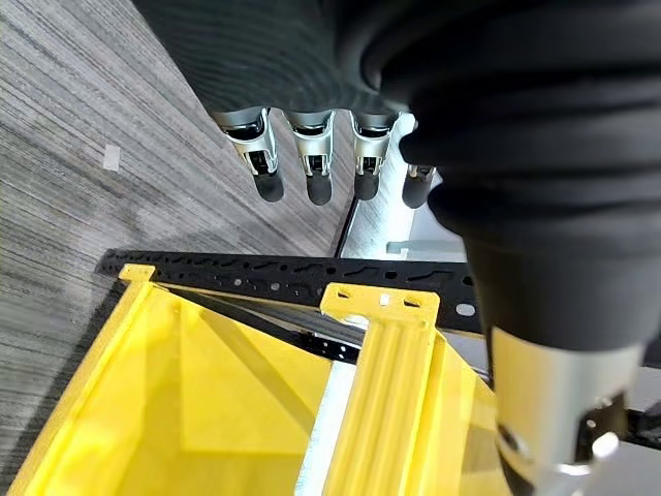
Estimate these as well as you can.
What's the depth of the point at (369, 463) in this frame? Give it in centimetres. Round it. Use a full sentence. -> The image puts the point at (369, 463) at a depth of 18 cm.
How much farther from the camera is the point at (183, 93) than the point at (20, 96)? Give it in centimetres. Round it. Use a full sentence. -> The extra depth of the point at (183, 93) over the point at (20, 96) is 16 cm.
Give me the direct distance from the point at (183, 93) to the point at (20, 96). Give it in centimetres. Round it. Use a full sentence. -> Measured point to point, the point at (183, 93) and the point at (20, 96) are 23 cm apart.
Which is nearer to us in this shot, the point at (135, 426) or the point at (391, 205)? Use a full sentence. -> Between the point at (135, 426) and the point at (391, 205), the lens is nearest to the point at (135, 426).
Guess how far the point at (190, 392) is from the lens. Give it in centimetres. Round it. Use a full sentence. -> The z-distance from the camera to the point at (190, 392) is 44 cm.
